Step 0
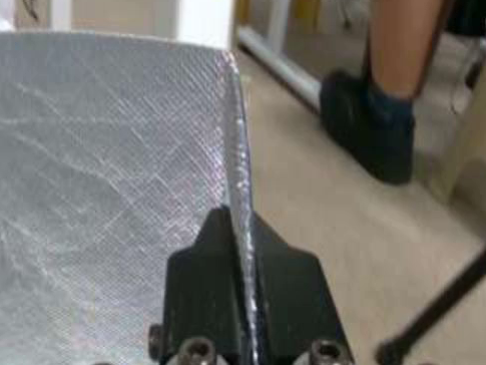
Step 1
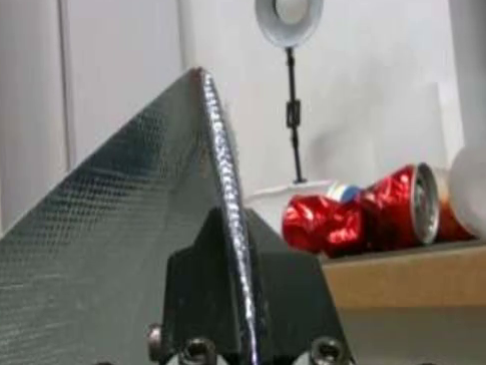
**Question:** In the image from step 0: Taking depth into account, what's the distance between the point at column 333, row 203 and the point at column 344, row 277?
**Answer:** 18.7 centimeters

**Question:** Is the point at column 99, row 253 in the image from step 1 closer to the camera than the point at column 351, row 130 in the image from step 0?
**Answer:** Yes

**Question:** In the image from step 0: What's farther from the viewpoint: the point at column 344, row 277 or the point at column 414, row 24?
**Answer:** The point at column 414, row 24

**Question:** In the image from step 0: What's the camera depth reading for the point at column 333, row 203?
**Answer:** 89.7 centimeters

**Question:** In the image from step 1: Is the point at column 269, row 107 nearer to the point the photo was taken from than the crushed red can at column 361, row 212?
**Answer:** No

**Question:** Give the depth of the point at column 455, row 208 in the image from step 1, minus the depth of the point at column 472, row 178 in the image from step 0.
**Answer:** -69.7 centimeters

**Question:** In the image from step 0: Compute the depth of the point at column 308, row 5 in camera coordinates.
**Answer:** 192.5 centimeters

